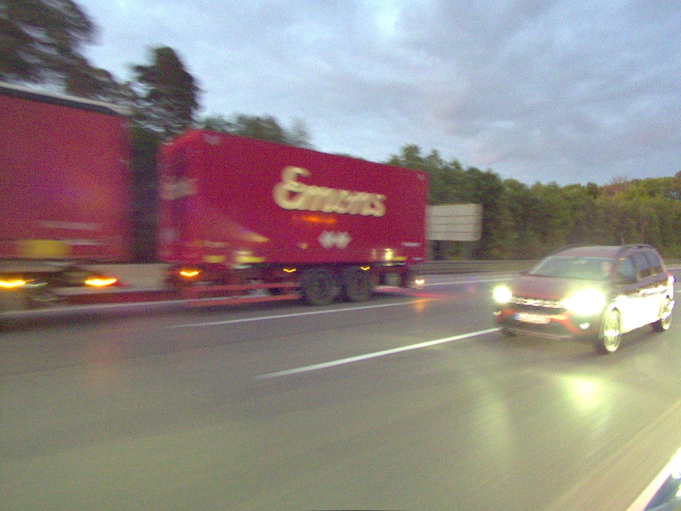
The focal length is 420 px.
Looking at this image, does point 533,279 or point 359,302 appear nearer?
point 533,279

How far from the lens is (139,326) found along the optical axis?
7.93 m

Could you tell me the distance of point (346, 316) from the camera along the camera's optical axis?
9.23m

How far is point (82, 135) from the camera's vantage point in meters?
7.81

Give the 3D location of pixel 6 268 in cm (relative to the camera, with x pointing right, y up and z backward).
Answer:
(-687, -25, -899)

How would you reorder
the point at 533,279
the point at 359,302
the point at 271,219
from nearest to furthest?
the point at 533,279, the point at 271,219, the point at 359,302

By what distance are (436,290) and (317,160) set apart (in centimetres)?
708

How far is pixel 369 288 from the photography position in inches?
484

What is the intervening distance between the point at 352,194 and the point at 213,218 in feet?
12.5

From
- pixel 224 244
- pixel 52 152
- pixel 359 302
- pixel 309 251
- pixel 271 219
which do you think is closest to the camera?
pixel 52 152

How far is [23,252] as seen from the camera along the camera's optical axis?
7.36 metres

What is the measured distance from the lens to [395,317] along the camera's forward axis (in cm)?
913

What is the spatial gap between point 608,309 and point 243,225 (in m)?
7.28

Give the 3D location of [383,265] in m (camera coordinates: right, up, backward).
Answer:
(1.37, -0.30, -13.19)

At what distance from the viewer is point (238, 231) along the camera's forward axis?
965cm

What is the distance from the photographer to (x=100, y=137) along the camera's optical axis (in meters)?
7.96

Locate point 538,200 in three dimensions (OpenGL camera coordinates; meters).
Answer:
(36.43, 9.67, -76.37)

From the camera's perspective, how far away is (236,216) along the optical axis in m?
9.62

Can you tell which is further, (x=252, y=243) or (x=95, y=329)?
(x=252, y=243)

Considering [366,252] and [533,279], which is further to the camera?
[366,252]

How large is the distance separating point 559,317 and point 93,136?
8.54m

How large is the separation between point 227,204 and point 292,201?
1.68m

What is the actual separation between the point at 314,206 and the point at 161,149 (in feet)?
12.5
